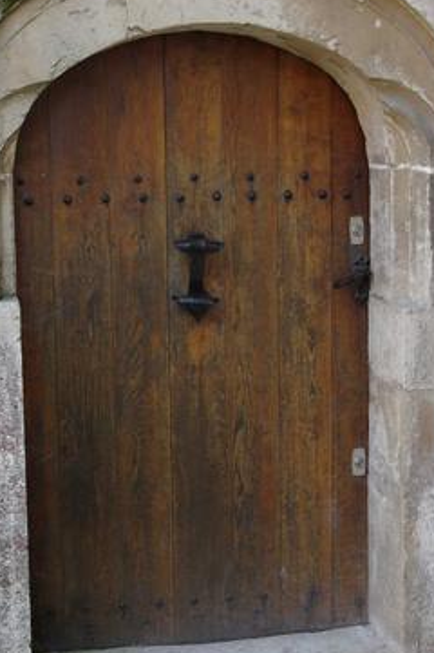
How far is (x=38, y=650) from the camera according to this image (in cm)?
428

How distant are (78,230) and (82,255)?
8cm

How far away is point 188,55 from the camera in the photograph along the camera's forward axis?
409 centimetres

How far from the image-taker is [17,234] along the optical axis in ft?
13.2

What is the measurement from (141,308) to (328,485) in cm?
84

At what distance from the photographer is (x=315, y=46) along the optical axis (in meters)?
3.93

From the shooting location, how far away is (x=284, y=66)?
4.15 metres

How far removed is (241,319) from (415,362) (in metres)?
0.55

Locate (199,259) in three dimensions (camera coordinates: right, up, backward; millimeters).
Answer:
(-52, 201, -4136)

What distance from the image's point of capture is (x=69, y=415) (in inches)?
165

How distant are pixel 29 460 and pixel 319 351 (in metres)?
0.95

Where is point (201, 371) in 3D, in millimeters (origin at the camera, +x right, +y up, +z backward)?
(-47, -139, -4249)

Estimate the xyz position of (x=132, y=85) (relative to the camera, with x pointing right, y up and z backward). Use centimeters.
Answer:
(-25, 71, -406)

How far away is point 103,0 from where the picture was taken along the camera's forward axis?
12.3 feet

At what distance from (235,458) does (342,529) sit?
0.44m

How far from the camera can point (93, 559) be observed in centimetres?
428

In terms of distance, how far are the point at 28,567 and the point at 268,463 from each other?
84cm

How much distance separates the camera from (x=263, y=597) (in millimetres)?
4430
